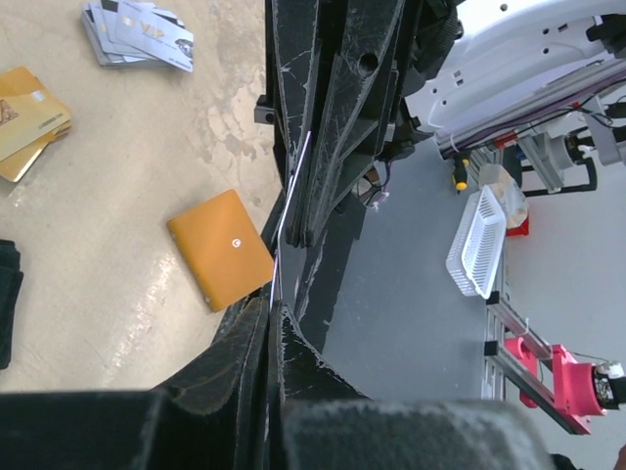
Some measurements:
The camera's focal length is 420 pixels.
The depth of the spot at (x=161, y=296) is 15.5 inches.
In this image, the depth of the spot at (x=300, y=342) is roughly 4.0 inches.
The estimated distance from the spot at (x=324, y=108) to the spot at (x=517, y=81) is 14.6 inches.
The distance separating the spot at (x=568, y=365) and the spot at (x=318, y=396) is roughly 43.3 inches.
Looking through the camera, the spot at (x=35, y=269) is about 12.7 inches away.
